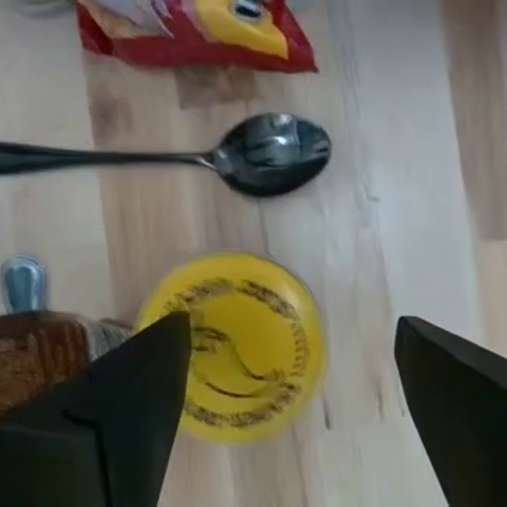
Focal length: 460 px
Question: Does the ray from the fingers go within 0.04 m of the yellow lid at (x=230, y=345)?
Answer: Yes.

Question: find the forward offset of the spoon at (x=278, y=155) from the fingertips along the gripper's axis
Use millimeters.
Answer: Close to 109 mm.

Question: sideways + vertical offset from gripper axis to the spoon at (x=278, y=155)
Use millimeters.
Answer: It's 1 mm to the right and 26 mm up.

